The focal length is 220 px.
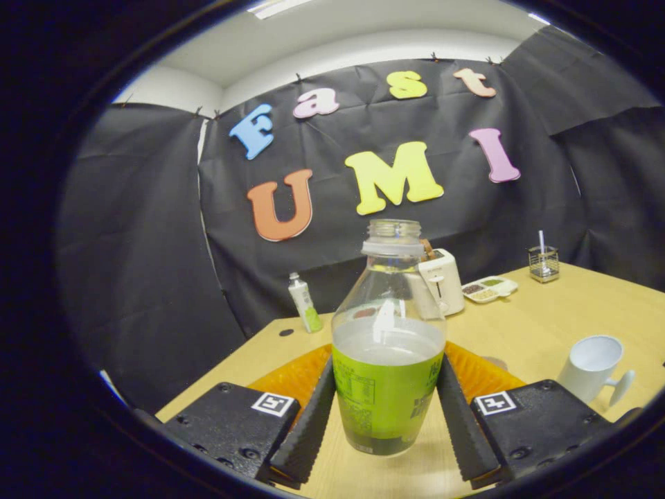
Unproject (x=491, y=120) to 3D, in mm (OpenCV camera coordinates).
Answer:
(645, -679, 626)

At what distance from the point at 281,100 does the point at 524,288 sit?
1.436 meters

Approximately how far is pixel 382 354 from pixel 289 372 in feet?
0.181

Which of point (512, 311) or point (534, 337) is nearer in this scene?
point (534, 337)

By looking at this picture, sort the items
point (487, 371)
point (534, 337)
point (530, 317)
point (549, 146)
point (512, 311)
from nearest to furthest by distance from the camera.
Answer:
point (487, 371) → point (534, 337) → point (530, 317) → point (512, 311) → point (549, 146)

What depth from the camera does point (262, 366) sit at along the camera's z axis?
1.462 feet

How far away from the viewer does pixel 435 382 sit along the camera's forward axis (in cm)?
9.2

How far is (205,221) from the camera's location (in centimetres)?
94.1

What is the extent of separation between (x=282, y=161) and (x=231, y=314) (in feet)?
2.647

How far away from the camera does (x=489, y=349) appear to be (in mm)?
270

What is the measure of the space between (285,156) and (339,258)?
58.1 cm

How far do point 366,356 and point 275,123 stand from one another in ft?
3.917

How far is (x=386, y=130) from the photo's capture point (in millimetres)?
793

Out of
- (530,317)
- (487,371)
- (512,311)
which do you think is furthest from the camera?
(512,311)

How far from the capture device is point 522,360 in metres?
0.198

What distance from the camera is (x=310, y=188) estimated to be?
0.872 m

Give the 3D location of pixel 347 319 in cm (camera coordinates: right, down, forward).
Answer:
(0.6, 3.9, 10.5)

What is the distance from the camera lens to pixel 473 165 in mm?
674

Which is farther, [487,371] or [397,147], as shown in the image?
[397,147]

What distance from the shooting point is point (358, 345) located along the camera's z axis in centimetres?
9.4

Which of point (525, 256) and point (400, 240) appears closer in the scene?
point (400, 240)

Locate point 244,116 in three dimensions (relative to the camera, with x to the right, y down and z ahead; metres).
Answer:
(-0.568, -0.854, 0.972)

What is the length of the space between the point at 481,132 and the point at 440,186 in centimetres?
37.1
